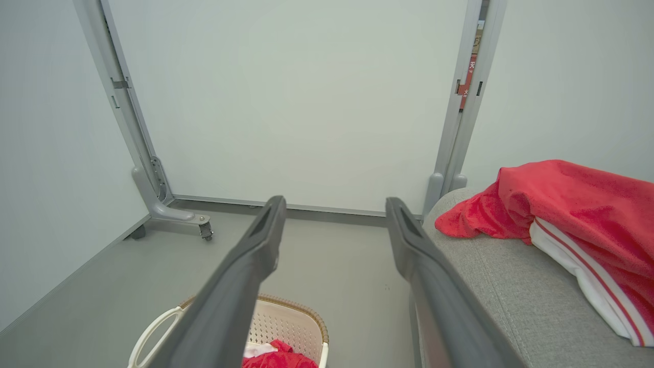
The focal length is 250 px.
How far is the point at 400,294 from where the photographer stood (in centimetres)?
65.4

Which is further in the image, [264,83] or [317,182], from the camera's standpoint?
[317,182]

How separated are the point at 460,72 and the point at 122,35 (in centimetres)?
94.8

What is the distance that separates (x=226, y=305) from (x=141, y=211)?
953mm

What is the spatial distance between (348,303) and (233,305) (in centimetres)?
63.5

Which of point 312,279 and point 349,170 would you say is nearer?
point 312,279

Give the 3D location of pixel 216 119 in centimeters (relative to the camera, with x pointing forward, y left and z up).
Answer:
(78.7, 34.7, 20.6)

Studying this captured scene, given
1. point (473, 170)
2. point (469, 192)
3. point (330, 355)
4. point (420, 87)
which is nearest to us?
point (469, 192)

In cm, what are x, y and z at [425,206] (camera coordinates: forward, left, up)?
(80.2, -31.7, -7.0)

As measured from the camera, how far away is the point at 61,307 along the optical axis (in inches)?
25.05

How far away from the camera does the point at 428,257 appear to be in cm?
7.8

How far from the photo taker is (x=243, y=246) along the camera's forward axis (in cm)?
8.4

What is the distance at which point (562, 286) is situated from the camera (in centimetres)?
25.7

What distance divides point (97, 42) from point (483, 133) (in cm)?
107.0

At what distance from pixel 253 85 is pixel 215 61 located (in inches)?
4.88

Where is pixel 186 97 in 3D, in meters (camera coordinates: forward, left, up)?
(0.768, 0.435, 0.269)

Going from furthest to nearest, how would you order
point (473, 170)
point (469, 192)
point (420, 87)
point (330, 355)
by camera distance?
1. point (473, 170)
2. point (420, 87)
3. point (330, 355)
4. point (469, 192)

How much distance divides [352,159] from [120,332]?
0.745m

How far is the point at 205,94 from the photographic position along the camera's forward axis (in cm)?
75.3

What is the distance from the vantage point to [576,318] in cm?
22.8

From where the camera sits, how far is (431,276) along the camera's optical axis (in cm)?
7.2

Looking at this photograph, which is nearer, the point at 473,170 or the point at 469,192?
the point at 469,192

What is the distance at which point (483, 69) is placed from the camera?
0.608m
